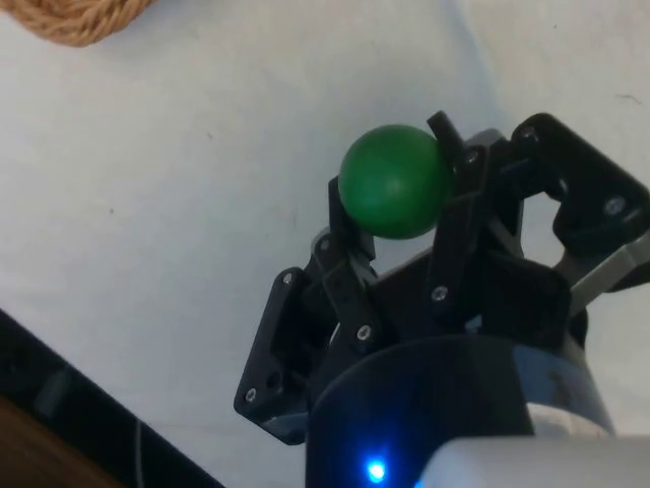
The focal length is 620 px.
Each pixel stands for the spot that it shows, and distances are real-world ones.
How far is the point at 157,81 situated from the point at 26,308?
0.29m

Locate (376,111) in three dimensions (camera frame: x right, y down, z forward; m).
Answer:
(0.031, -0.089, 0.384)

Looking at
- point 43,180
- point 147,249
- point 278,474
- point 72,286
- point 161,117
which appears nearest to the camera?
point 161,117

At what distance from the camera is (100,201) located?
0.46m

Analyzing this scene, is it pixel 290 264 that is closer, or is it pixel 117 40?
pixel 117 40

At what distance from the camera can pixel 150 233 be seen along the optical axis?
479 millimetres

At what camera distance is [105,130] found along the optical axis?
0.42 meters

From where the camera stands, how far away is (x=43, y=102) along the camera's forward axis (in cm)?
40.9

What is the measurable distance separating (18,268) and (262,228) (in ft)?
0.73

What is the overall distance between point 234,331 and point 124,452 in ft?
1.28

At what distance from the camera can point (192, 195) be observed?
44.8cm

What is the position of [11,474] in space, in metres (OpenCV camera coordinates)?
(-0.442, 0.307, 0.872)

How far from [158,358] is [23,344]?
0.641 feet

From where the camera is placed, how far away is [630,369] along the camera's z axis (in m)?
0.52

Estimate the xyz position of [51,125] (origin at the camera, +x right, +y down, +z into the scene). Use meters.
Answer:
(-0.186, -0.088, 0.421)

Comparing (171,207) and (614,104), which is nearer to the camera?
(614,104)

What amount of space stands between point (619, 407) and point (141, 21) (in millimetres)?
494

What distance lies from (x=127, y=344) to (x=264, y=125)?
286 mm

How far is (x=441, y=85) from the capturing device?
368 mm

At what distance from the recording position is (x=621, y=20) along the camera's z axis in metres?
0.33

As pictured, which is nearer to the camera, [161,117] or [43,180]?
[161,117]

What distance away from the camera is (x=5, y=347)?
68.8 centimetres

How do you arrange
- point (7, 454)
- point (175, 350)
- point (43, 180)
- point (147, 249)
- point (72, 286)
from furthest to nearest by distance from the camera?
point (7, 454)
point (175, 350)
point (72, 286)
point (147, 249)
point (43, 180)
